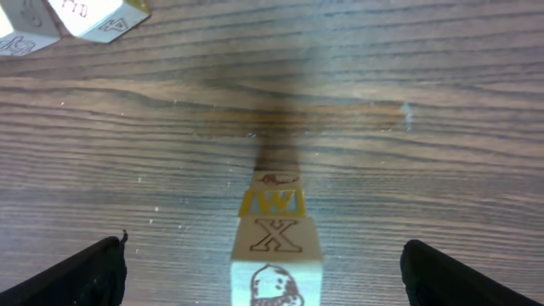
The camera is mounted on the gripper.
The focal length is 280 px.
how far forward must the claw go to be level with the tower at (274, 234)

Approximately 0.4 in

